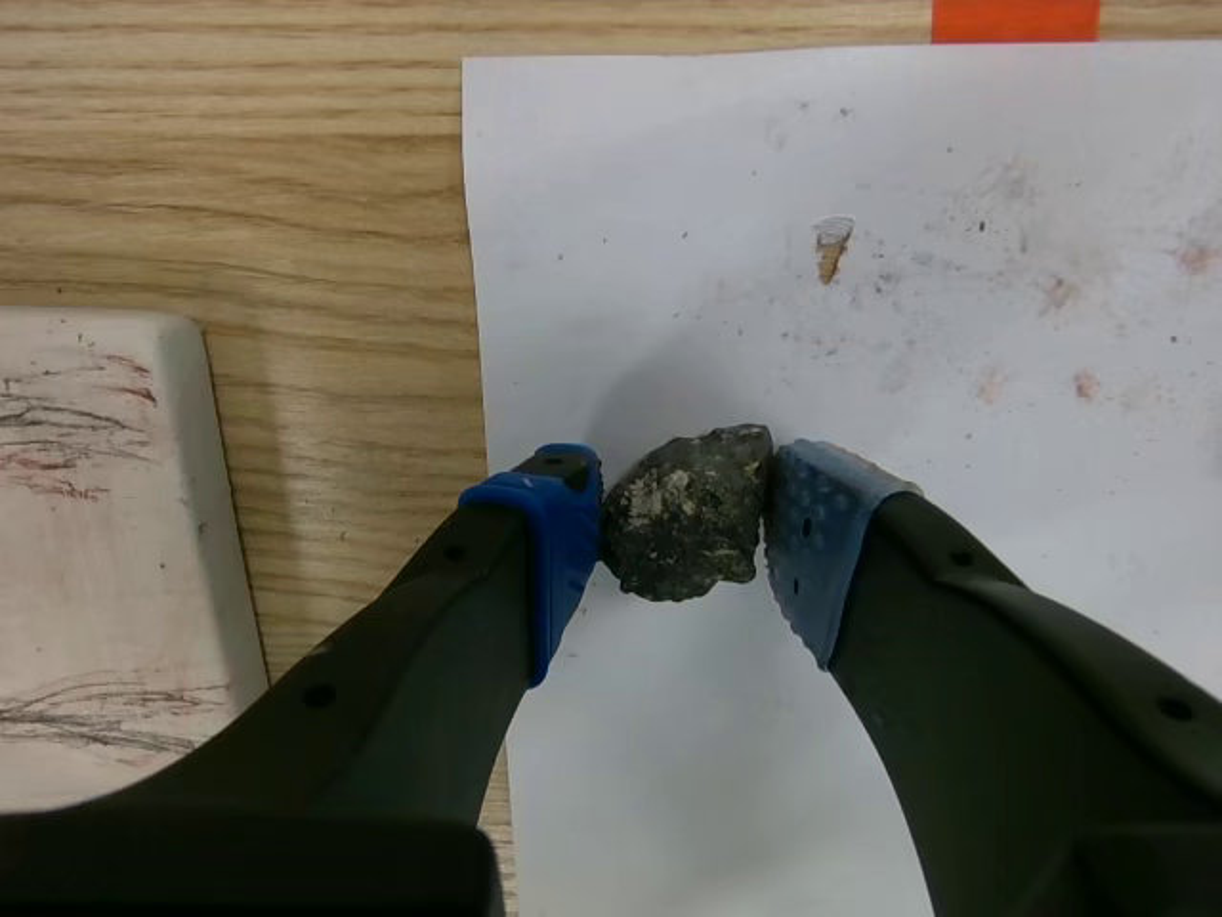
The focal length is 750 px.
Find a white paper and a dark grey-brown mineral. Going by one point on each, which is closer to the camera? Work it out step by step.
White paper: at (993, 249), depth ≈ 10.3 cm
Dark grey-brown mineral: at (690, 512), depth ≈ 12.4 cm
Depths: 10.3 < 12.4
Answer: white paper
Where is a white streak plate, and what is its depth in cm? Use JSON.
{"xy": [96, 554], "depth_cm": 11.7}
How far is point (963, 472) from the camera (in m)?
0.115
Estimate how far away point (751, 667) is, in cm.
13.2
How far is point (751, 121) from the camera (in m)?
0.099
